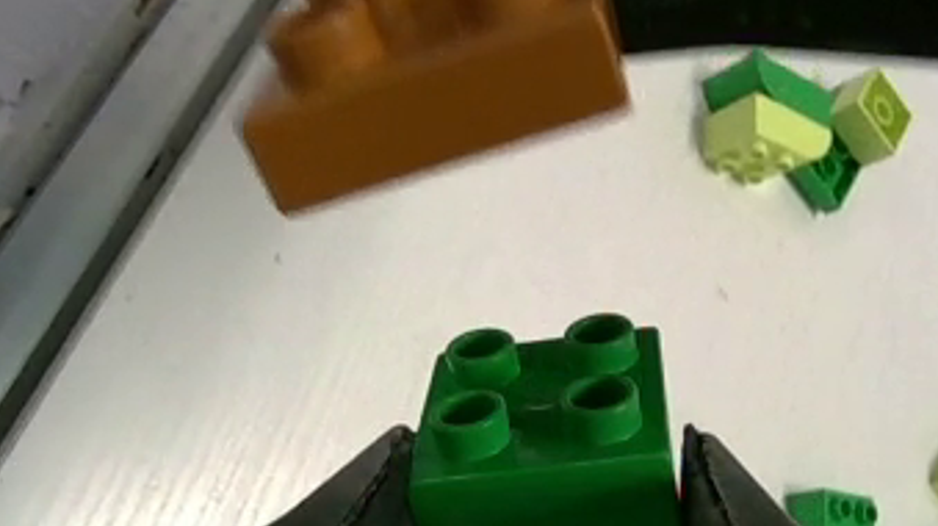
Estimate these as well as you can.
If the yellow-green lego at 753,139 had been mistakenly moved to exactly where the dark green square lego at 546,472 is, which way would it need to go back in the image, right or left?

right

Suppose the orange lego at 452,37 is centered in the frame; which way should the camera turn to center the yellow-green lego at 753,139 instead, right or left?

right

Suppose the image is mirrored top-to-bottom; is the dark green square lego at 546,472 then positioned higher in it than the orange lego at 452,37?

yes

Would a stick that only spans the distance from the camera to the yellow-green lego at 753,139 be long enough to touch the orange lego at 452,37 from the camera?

yes

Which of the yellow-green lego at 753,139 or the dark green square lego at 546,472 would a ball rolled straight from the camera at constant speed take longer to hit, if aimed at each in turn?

the yellow-green lego

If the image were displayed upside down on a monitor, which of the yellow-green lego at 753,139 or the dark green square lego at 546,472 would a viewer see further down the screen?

the yellow-green lego

